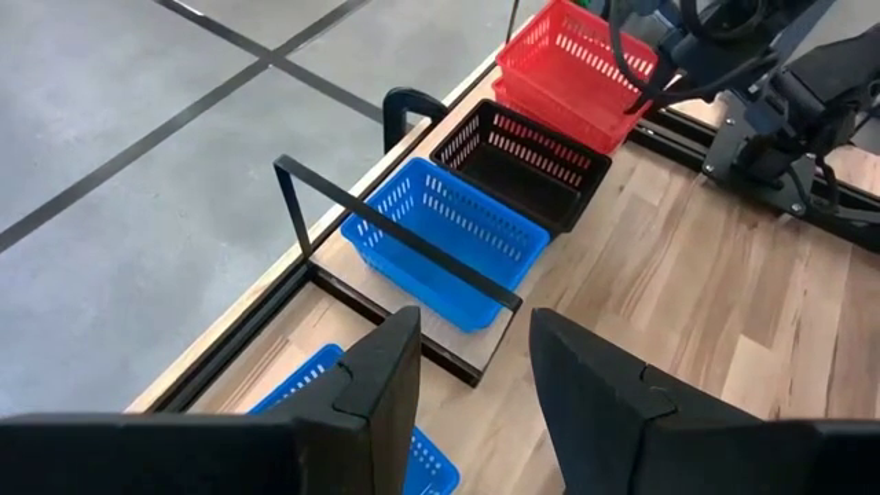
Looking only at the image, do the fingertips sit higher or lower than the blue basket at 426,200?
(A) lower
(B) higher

(A)

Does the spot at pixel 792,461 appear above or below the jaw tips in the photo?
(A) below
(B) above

(A)

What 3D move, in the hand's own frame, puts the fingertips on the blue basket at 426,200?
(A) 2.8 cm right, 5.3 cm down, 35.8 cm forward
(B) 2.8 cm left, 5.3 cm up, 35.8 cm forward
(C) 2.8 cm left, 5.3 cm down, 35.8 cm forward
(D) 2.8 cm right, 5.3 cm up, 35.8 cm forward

(C)

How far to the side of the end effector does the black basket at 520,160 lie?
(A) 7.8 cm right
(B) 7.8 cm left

(A)

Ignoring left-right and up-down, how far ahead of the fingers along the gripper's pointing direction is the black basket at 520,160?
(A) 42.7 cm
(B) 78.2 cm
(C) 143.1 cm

(A)

